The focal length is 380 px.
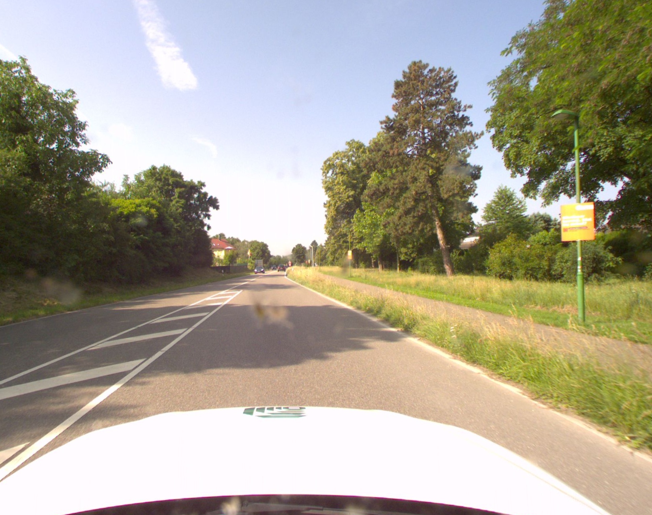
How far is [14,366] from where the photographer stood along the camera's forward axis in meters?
5.49

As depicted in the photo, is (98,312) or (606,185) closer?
(98,312)

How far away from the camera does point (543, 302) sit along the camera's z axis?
12.7m

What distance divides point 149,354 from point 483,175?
31.0 metres

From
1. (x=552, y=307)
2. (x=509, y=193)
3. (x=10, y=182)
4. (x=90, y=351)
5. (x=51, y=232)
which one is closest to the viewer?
(x=90, y=351)

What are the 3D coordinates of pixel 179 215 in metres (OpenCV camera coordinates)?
(-17.76, -5.03, 43.91)

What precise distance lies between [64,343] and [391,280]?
72.9ft

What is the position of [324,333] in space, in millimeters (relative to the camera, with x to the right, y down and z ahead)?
(-107, 1664, 8573)

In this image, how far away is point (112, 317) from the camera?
11.2 m

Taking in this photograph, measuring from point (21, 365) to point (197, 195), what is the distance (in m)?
43.5

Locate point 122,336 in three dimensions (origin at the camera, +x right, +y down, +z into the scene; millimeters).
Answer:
(-4483, 1723, 7807)

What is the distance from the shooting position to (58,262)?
63.0 ft

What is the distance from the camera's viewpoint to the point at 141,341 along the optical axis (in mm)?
7361

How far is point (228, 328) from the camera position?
29.3 feet

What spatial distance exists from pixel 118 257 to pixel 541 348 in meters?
24.9

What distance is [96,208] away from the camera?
2078 cm

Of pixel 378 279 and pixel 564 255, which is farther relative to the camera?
pixel 378 279

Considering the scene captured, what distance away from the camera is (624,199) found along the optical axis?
2247cm

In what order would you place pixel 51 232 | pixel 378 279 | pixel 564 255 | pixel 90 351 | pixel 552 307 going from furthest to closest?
pixel 378 279 → pixel 564 255 → pixel 51 232 → pixel 552 307 → pixel 90 351

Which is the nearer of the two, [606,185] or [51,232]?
[51,232]

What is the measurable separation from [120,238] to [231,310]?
16391 mm

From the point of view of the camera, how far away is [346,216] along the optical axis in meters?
55.5

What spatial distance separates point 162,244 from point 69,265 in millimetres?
12463
